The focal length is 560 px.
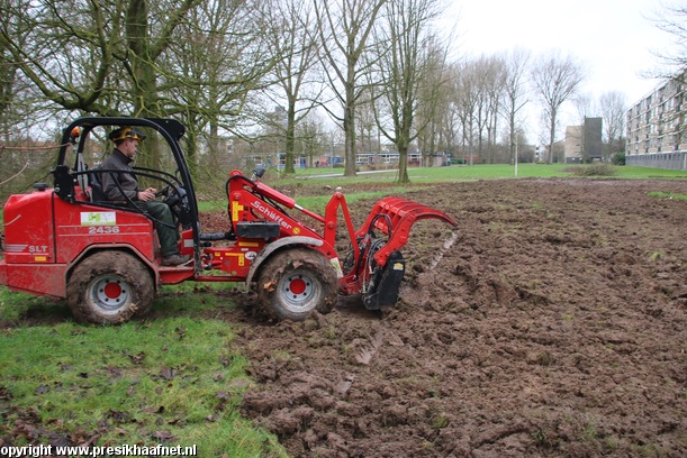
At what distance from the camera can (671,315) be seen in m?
6.51

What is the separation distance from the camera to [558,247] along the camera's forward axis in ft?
31.4

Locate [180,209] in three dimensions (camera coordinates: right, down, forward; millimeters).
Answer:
(-1895, -229, 6464)

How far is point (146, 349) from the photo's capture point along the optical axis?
534 centimetres

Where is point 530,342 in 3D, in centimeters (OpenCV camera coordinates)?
(193, 118, 575)

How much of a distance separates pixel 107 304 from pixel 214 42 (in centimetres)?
720

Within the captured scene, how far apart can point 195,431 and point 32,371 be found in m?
1.82

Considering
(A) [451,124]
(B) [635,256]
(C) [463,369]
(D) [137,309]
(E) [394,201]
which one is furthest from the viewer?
(A) [451,124]

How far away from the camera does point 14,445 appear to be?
140 inches

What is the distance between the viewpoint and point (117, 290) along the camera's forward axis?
6098 mm

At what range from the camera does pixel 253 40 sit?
1218 cm

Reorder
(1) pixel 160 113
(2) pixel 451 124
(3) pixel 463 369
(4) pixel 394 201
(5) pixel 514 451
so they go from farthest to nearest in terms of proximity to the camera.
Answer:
(2) pixel 451 124, (1) pixel 160 113, (4) pixel 394 201, (3) pixel 463 369, (5) pixel 514 451

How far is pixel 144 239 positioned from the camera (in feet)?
20.2

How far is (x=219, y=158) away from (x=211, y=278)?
24.0 ft

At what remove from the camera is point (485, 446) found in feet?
12.6

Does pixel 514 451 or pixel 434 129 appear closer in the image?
pixel 514 451

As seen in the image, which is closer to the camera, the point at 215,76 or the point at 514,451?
the point at 514,451

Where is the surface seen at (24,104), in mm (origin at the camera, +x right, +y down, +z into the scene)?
(-5752, -2238, 10017)

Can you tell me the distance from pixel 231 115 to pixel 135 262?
6.46 m

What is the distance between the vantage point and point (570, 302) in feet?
23.1

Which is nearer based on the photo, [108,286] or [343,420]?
[343,420]

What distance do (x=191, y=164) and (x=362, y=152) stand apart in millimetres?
63038

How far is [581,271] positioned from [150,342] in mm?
6208
